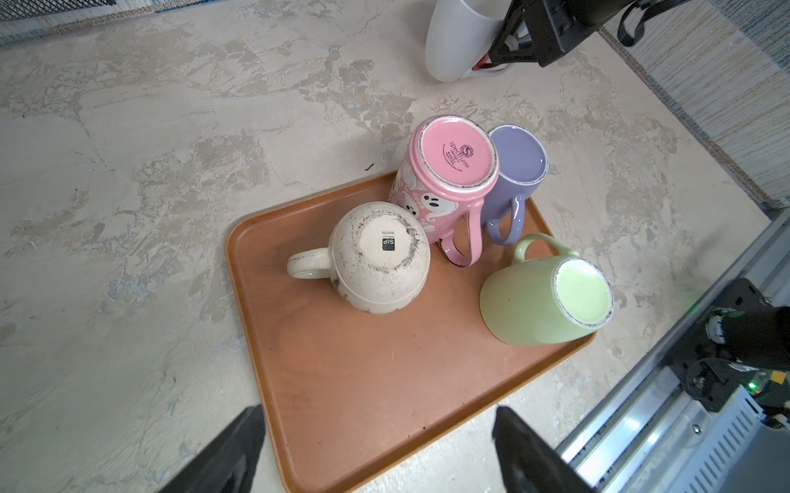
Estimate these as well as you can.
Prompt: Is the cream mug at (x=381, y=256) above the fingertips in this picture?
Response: yes

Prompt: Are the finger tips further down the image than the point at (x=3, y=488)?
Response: no

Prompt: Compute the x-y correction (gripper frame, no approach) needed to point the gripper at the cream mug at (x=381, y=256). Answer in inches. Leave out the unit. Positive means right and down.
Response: 0.2, 1.2

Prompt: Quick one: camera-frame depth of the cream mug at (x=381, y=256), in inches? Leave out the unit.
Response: 9.2

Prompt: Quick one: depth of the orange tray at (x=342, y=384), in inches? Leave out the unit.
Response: 10.9

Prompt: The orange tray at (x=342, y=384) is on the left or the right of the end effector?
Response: left

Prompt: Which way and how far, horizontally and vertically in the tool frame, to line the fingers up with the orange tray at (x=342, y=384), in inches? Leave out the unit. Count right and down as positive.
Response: -1.4, 6.3

